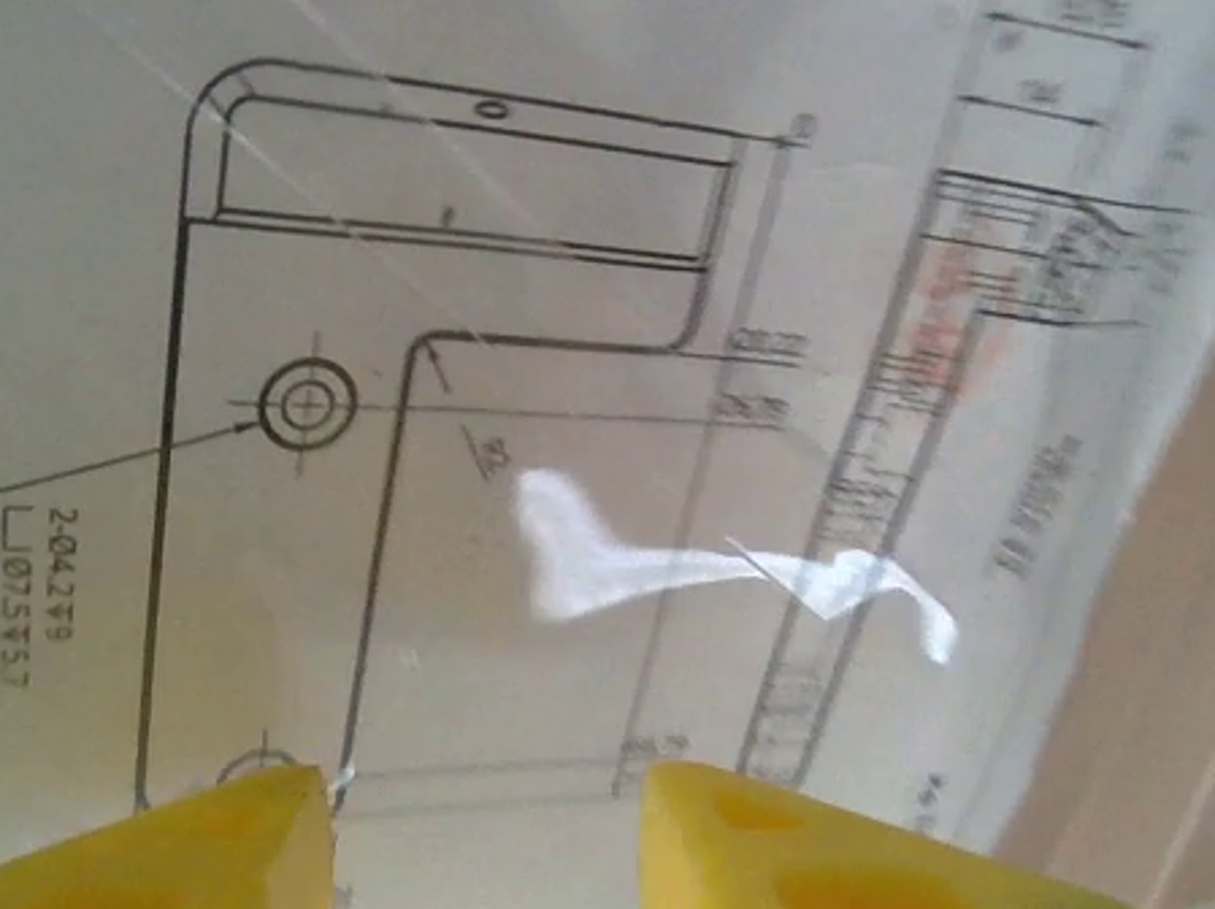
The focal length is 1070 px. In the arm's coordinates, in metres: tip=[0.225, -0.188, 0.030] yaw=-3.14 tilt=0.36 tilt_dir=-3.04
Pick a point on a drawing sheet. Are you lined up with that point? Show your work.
Drawing sheet: at (485, 293)
Spot straight below the gripper: (430, 713)
Offset right in the image ≈ 0.005 m
Offset up in the image ≈ 0.043 m
Image right, in the arm's axes = (cos(yaw), sin(yaw)) = (cos(-3.14), sin(-3.14)) = (-1.000, -0.002)
Image up, in the arm's axes = (-sin(yaw), cos(yaw)) = (0.002, -1.000)
Move = offset right × image right + offset up × image up = 0.005 × (-1.000, -0.002) + 0.043 × (0.002, -1.000) = (-0.005, -0.043) m
New position = tip + move = (0.225, -0.188) + (-0.005, -0.043) = (0.220, -0.231) m
Distance to move = √((-0.005)² + (-0.043)²) = 0.043 m
Lined up (within 0.02 m)? 0.043 ≥ 0.02, so no
